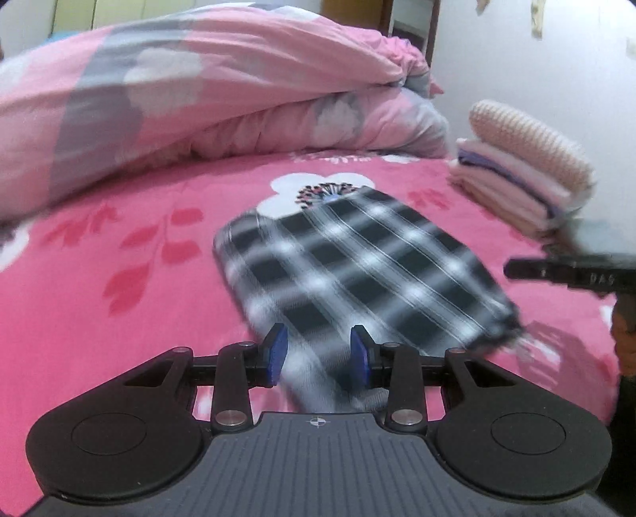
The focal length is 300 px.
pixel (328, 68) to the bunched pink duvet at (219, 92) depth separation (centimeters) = 8.8
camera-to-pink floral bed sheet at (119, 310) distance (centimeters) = 21.9
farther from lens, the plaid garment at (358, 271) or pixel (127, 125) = pixel (127, 125)
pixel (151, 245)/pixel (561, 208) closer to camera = pixel (151, 245)
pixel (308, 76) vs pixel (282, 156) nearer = pixel (308, 76)
